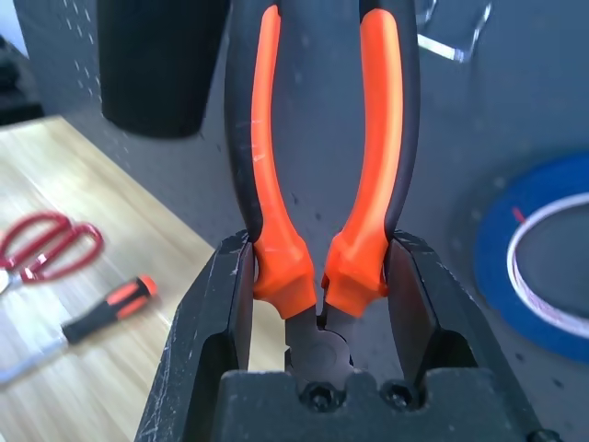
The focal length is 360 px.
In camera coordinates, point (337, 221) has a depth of 11.4 inches.
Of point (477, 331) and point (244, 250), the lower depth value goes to point (477, 331).
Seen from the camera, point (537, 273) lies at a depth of 8.0 inches.
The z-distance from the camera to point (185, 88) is 8.3 inches.
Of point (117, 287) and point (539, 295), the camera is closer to point (539, 295).
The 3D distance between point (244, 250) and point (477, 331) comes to 2.5 inches.
